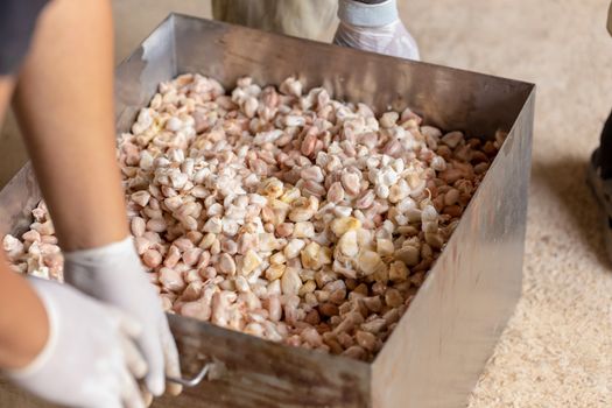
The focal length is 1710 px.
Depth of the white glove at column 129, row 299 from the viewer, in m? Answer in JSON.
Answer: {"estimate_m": 1.958}
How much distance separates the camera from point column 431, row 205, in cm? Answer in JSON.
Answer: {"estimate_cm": 234.9}
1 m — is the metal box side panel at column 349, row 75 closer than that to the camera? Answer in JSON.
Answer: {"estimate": false}
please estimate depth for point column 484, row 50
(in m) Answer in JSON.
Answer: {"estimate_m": 3.213}
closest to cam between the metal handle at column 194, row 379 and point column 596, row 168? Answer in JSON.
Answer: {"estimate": "metal handle at column 194, row 379"}
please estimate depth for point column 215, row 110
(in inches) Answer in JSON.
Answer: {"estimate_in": 102.9}
